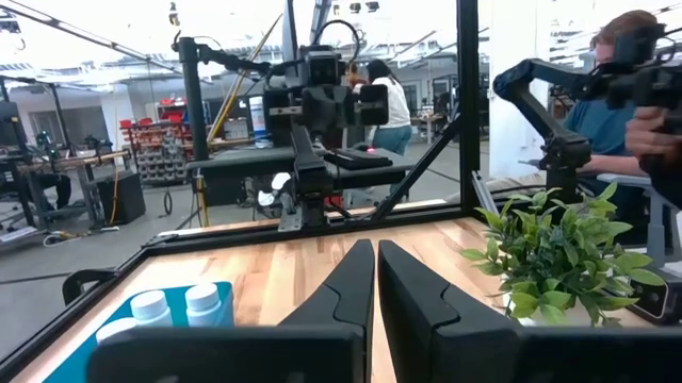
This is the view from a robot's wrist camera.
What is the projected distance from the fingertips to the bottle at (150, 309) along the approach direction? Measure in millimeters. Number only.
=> 226
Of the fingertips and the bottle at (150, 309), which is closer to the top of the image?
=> the fingertips
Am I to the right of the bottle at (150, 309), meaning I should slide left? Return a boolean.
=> true
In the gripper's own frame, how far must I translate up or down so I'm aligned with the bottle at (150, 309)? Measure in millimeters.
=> 201 down
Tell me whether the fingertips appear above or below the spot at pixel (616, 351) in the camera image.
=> above
